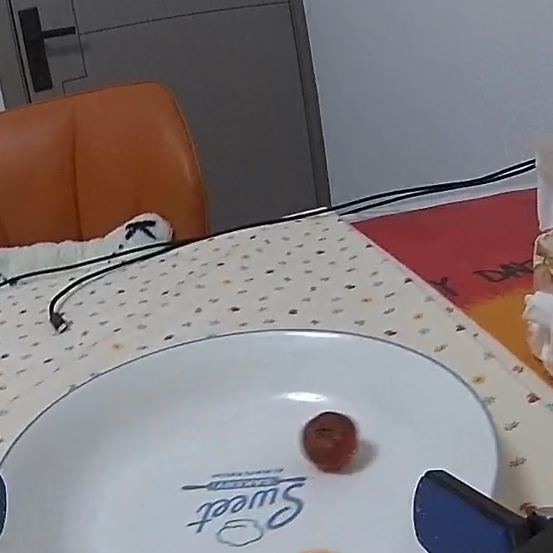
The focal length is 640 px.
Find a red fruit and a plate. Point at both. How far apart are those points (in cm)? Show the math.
Red fruit: at (328, 436), depth ≈ 27.2 cm
Plate: at (162, 494), depth ≈ 28.6 cm
Gap across the image ≈ 7.9 cm
Depth gap = 28.6 - 27.2 = 1.4 cm
Distance = √(gap across the image² + depth gap²) = √(7.9² + 1.4²) = 8.0 cm
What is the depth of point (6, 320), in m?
0.54
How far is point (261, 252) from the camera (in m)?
0.57
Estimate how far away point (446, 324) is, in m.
0.39
